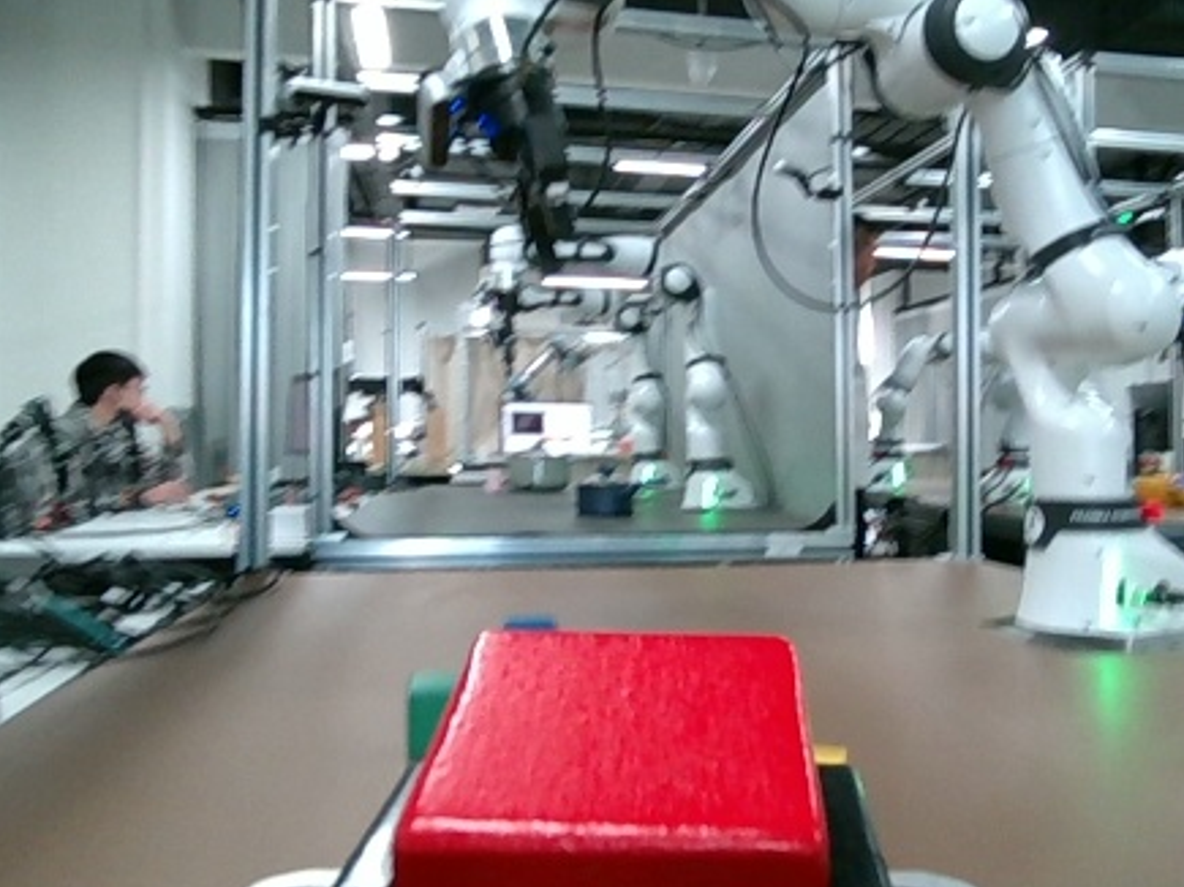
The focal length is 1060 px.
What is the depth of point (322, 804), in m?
0.626
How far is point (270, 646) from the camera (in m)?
1.113
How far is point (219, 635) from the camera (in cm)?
116.8
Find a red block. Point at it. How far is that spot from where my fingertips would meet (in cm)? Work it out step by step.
Where the fingertips would meet: at (628, 818), depth ≈ 16.4 cm
Red block: at (616, 855), depth ≈ 11.0 cm
Forward = object depth - fingertip depth = 11.0 - 16.4 = -5.4 cm
Right of the fingertips ≈ 0.2 cm
Down from the fingertips ≈ -1.7 cm
Total distance = √(forward² + right² + down²) = √((-5.4)² + 0.2² + (-1.7)²) = 5.7 cm
